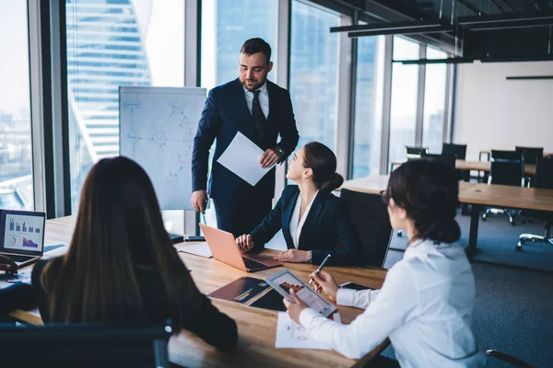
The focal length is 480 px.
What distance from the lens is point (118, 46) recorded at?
3.89m

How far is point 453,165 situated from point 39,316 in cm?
555

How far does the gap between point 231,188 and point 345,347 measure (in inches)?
60.5

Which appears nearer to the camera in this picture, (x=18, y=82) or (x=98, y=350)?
(x=98, y=350)

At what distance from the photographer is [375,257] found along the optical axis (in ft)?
8.58

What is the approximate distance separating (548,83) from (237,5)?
27.5 feet

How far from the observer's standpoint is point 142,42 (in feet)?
13.5

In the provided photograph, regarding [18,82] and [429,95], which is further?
[429,95]

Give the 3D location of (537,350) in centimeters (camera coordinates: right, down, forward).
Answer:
(163, 104, 301)

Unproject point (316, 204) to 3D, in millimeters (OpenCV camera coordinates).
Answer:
(196, 101, 2357)

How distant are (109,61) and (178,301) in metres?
3.15

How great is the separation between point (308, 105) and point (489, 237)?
287cm

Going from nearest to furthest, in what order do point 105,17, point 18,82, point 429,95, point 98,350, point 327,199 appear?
1. point 98,350
2. point 327,199
3. point 18,82
4. point 105,17
5. point 429,95

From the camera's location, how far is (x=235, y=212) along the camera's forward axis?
2.72m

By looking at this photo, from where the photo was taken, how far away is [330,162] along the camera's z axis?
2395 mm

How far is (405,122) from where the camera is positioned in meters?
9.84

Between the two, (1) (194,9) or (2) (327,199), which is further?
(1) (194,9)

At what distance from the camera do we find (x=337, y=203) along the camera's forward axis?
2.32m

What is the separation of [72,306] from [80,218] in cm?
21

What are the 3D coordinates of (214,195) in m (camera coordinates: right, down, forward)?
(-0.35, 0.07, 2.75)

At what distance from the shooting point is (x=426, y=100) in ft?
34.4

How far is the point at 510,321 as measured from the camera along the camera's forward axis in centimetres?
345

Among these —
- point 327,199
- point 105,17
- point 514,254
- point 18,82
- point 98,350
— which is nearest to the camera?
point 98,350
